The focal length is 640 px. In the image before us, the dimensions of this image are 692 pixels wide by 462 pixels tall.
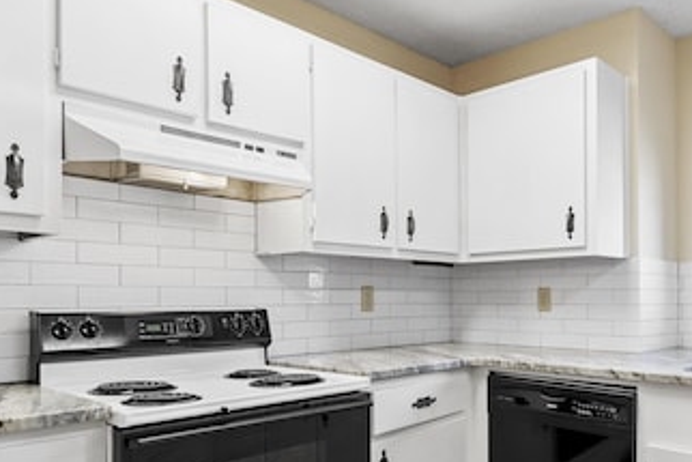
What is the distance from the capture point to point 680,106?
2.98 m

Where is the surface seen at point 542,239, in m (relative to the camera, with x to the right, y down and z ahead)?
(0.86, 0.04, 2.69)

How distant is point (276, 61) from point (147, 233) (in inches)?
29.5

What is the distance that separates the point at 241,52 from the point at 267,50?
0.11 meters

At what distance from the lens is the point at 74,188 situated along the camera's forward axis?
222 centimetres

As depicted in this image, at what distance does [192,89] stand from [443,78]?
173 cm

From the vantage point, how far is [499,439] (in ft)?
7.94

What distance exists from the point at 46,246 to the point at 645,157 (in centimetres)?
236

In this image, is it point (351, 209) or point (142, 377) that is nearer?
point (142, 377)

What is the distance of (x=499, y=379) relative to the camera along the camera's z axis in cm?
244

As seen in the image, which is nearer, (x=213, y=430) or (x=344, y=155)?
(x=213, y=430)

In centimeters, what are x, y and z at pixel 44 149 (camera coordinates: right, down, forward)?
(-78, -20, 186)

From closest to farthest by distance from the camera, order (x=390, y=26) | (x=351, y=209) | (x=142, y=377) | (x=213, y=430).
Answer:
(x=213, y=430)
(x=142, y=377)
(x=351, y=209)
(x=390, y=26)

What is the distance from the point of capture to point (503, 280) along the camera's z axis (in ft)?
10.5

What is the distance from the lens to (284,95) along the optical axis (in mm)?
2395

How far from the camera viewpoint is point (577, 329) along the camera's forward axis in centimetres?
283

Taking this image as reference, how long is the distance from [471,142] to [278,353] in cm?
132

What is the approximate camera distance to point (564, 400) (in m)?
2.20

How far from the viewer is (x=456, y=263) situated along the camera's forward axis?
3.02 m

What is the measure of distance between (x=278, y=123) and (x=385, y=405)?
1.06 metres

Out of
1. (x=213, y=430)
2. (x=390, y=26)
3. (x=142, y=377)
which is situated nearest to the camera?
(x=213, y=430)

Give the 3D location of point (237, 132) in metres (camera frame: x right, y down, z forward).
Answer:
(-0.34, -0.32, 2.26)

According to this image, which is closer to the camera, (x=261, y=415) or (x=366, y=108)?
(x=261, y=415)
